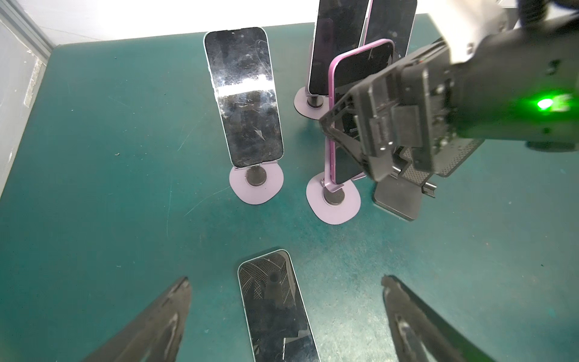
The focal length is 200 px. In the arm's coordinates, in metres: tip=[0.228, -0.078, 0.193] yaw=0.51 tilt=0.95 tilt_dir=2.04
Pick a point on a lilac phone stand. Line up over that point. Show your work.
Lilac phone stand: at (333, 201)
Where the gripper would land: (276, 289)
Gap right in the image ≈ 0.088 m
Gap up in the image ≈ 0.114 m
Image right, in the arm's axes = (cos(yaw), sin(yaw)) = (cos(0.51), sin(0.51)) = (0.873, 0.488)
Image up, in the arm's axes = (-sin(yaw), cos(yaw)) = (-0.488, 0.873)
Move = gap right × image right + gap up × image up = 0.088 × (0.873, 0.488) + 0.114 × (-0.488, 0.873) = (0.021, 0.142) m
New position = tip + move = (0.228, -0.078) + (0.021, 0.142) = (0.249, 0.064) m
Length of the move = √(0.021² + 0.142²) = 0.144 m
Lined up to begin with (within 0.02 m)? 0.144 ≥ 0.02, so no
